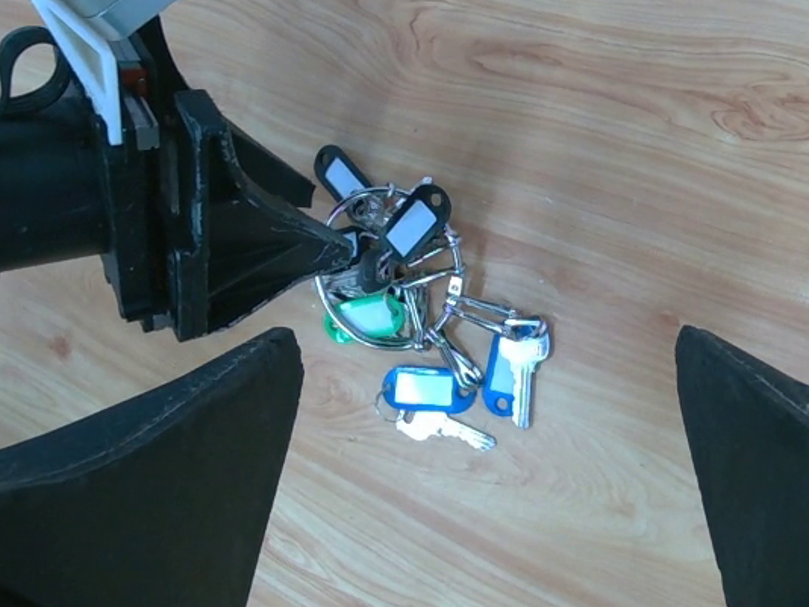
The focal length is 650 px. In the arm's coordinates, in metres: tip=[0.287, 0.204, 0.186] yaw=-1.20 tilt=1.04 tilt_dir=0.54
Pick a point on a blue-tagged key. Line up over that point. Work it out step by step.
Blue-tagged key: pixel (421, 388)
Spot straight below the gripper: (583, 346)
Gap right in the image ≈ -0.083 m
Gap up in the image ≈ -0.019 m
Image right, in the arm's axes = (cos(yaw), sin(yaw)) = (cos(-1.20), sin(-1.20)) = (0.362, -0.932)
Image up, in the arm's axes = (-sin(yaw), cos(yaw)) = (0.932, 0.362)
Move = gap right · image right + gap up · image up = -0.083 · (0.362, -0.932) + (-0.019) · (0.932, 0.362) = (-0.048, 0.070) m
New position = tip + move = (0.287, 0.204) + (-0.048, 0.070) = (0.239, 0.274) m
Distance to move = √((-0.048)² + 0.070²) = 0.085 m
Already lined up (within 0.02 m)? 0.085 ≥ 0.02, so no
